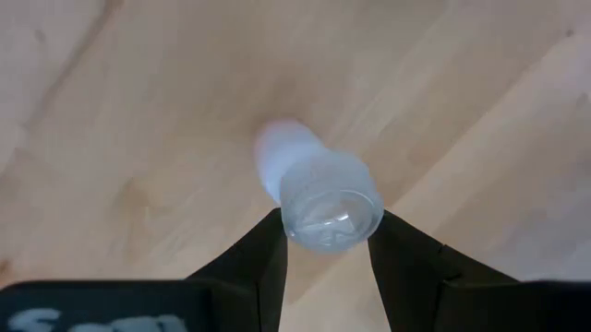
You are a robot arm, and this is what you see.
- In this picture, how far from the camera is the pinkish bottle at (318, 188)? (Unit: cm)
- about 8.4 centimeters
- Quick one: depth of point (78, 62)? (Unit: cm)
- about 13.2 centimeters
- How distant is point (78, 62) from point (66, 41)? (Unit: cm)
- about 0.9 centimeters
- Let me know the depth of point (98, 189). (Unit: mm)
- about 158 millimeters
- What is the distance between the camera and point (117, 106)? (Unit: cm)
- about 14.4 centimeters
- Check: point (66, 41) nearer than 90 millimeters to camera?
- nope
